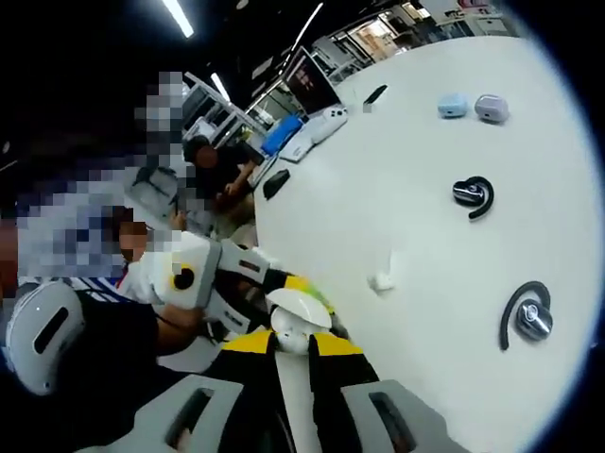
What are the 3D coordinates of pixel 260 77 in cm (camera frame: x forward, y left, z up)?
(415.7, 96.6, 449.6)

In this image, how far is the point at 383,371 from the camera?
0.362 feet

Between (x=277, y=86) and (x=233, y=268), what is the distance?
19.966 feet

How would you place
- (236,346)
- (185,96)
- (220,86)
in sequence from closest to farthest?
(236,346), (185,96), (220,86)

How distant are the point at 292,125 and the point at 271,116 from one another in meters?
5.013

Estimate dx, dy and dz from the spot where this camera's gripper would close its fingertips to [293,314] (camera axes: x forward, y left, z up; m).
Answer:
(0.024, 0.013, -0.005)

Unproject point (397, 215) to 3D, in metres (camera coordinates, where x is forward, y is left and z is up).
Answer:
(0.185, -0.105, 0.024)

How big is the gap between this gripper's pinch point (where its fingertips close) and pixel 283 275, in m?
0.063

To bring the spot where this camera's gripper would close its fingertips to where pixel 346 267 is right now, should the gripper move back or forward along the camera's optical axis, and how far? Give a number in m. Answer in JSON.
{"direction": "forward", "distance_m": 0.073}

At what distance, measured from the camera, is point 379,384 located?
52 millimetres

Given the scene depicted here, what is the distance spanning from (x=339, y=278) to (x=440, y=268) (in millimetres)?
103

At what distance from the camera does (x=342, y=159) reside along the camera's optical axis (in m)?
0.350

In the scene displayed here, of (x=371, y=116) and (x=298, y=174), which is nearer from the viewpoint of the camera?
(x=371, y=116)

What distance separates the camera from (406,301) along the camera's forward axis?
0.132 m

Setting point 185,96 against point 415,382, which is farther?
point 185,96

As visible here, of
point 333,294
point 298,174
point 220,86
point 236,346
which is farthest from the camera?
point 220,86

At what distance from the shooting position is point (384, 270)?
0.164 m

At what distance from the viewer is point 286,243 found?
0.328 metres

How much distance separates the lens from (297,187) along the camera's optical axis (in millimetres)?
442

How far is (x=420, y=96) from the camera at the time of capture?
263 mm

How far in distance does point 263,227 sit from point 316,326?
34.0 centimetres

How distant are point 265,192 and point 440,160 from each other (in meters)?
0.456

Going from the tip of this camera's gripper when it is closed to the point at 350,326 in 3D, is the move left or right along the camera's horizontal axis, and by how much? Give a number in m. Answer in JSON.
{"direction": "right", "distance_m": 0.036}

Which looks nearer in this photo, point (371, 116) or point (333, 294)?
point (333, 294)

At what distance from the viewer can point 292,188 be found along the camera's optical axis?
46.1 centimetres

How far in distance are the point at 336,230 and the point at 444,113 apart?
24.5cm

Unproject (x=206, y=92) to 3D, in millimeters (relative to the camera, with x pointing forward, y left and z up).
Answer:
(1707, 1040, 1719)
